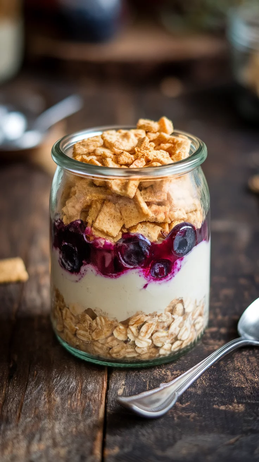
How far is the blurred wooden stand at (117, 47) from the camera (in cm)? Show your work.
Endpoints: (27, 45), (226, 45)
Actual size ≈ 22.1 cm
Size in the image = 226 − 27 = 199 px
Focal length ≈ 1030 px
Depth = focal length × actual size / size in the image = 1030 × 22.1 / 199 = 114.4 cm
